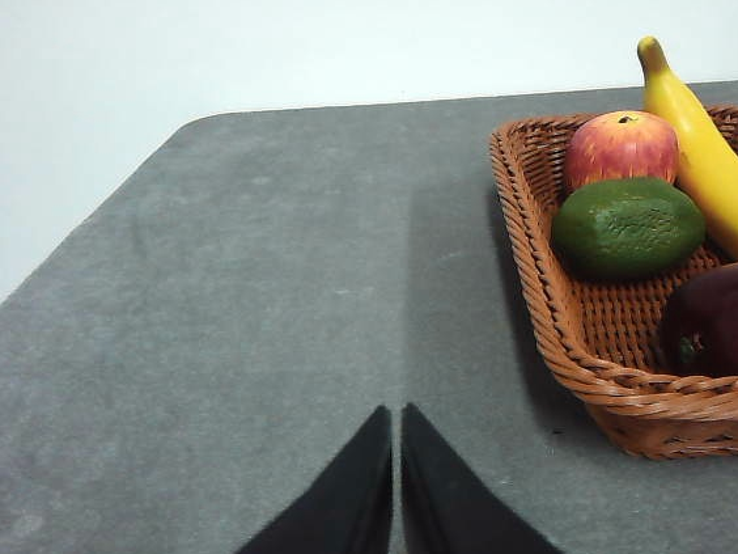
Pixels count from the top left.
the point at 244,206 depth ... 500 mm
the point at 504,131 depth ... 419 mm
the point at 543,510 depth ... 231 mm
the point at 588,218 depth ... 315 mm
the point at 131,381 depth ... 323 mm
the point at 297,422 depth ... 284 mm
